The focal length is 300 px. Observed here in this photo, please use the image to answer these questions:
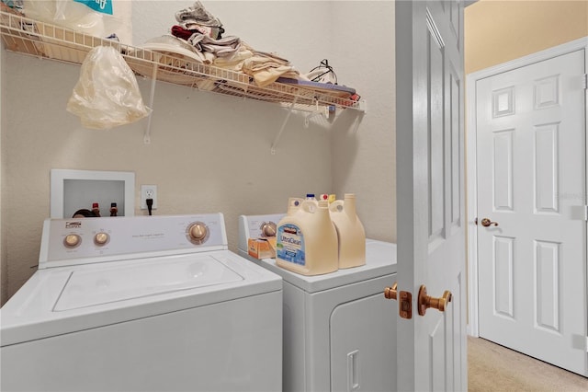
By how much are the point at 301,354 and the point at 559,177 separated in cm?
217

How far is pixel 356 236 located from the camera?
1.37 m

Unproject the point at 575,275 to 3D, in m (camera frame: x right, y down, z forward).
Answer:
(1.90, 0.54, 2.03)

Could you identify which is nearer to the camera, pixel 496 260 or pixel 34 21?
pixel 34 21

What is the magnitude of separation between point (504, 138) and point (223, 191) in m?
2.22

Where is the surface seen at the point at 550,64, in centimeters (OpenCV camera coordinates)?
(182, -93, 213)

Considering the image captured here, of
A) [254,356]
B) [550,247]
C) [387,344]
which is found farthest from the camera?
[550,247]

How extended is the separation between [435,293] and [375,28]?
1.89 m

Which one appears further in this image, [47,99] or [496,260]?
[496,260]

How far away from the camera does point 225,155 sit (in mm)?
1936

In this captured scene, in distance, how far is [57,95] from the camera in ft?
4.81

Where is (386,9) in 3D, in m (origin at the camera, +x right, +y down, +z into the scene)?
(0.61, -1.24, 2.00)

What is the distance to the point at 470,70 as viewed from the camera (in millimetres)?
2613

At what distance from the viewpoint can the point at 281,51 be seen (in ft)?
7.04

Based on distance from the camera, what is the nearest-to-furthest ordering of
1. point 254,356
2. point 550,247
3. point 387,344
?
point 254,356, point 387,344, point 550,247

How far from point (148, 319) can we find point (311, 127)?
1.78 metres

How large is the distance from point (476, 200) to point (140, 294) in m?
2.65

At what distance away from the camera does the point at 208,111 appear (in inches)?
73.5

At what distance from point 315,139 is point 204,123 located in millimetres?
866

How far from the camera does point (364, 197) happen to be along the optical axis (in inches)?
84.6

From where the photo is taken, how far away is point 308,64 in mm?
2285

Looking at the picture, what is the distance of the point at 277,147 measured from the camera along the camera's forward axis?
215 cm

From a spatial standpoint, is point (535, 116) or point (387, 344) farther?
point (535, 116)
